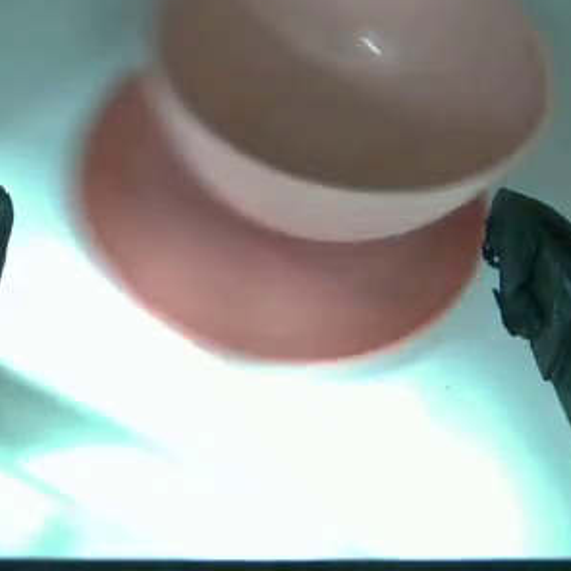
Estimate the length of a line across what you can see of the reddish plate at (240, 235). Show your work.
Real span ≈ 15.1 cm
Opposite edges: (80, 178), (447, 309)
Span in the image = √((447 - 80)² + (309 - 178)²) = 390 px
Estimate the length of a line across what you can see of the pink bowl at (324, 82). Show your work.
Real span ≈ 13.5 cm
Opposite edges: (149, 82), (546, 82)
Span in the image = 546 - 149 = 397 px
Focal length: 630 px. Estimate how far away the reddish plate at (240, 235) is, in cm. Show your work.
Depth = focal length · real span / span in the image = 630 · 15.1 / 390 = 24.4 cm
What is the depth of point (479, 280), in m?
0.250
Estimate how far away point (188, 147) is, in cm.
20.9
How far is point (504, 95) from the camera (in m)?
0.224
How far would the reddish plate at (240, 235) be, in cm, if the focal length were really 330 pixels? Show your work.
Depth = focal length · real span / span in the image = 330 · 15.1 / 390 = 12.8 cm
